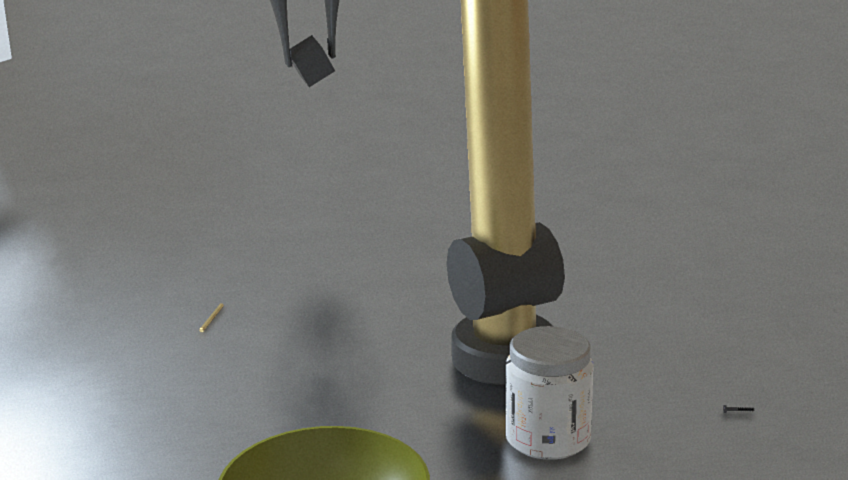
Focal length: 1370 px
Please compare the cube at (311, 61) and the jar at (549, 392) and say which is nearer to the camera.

the jar

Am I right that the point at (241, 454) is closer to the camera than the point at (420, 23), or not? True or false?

true

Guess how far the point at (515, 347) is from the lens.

roughly 1.22 m

